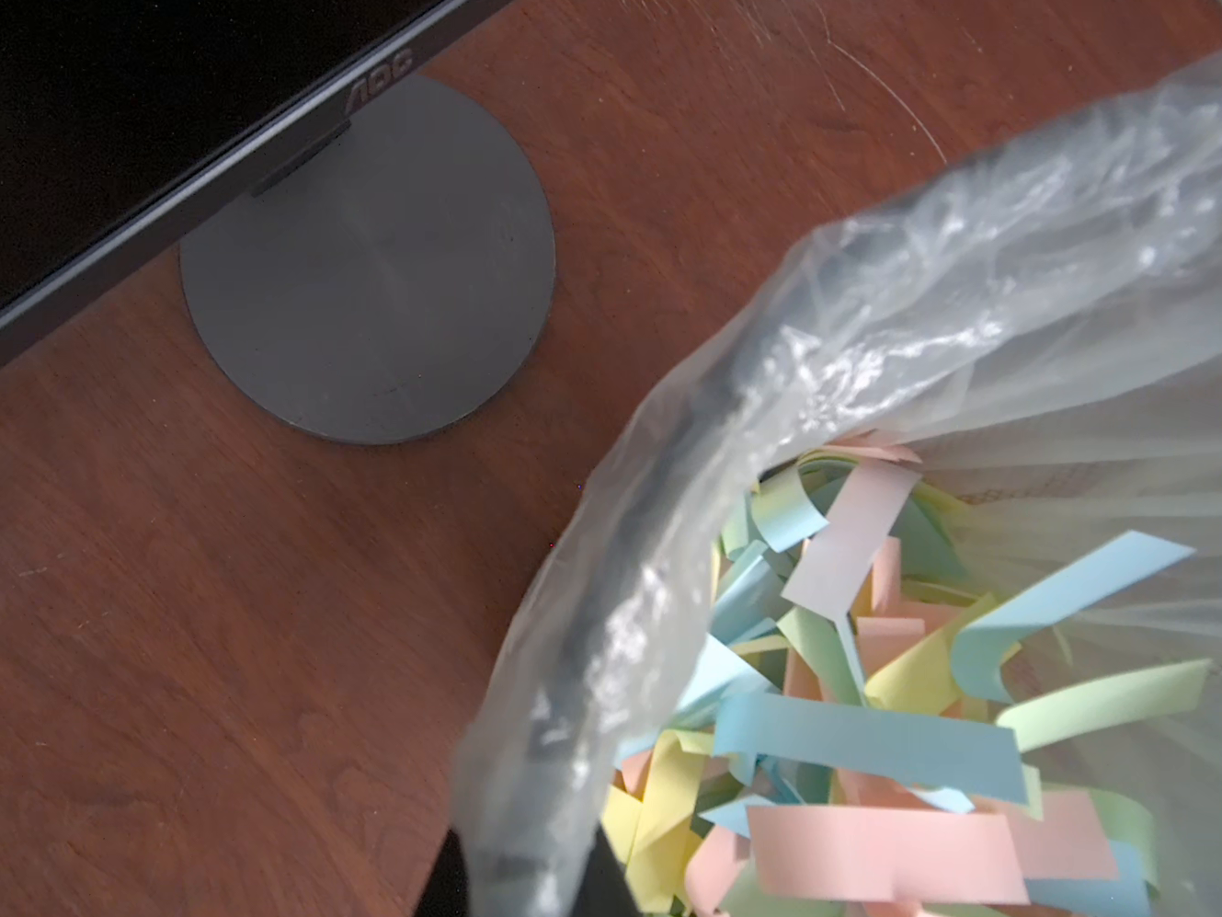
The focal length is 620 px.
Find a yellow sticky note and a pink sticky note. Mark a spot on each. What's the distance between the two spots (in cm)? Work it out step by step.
Yellow sticky note: at (913, 682), depth: about 18.6 cm
Pink sticky note: at (864, 854), depth: about 15.3 cm
Offset across the image: about 4.3 cm
Depth offset = 18.6 - 15.3 = 3.3 cm
Distance = sqrt(offset across the image^2 + depth offset^2) = sqrt(4.3^2 + 3.3^2) = 5.4 cm
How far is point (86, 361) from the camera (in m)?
0.309
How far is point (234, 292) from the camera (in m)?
0.314
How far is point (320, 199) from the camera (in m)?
0.324
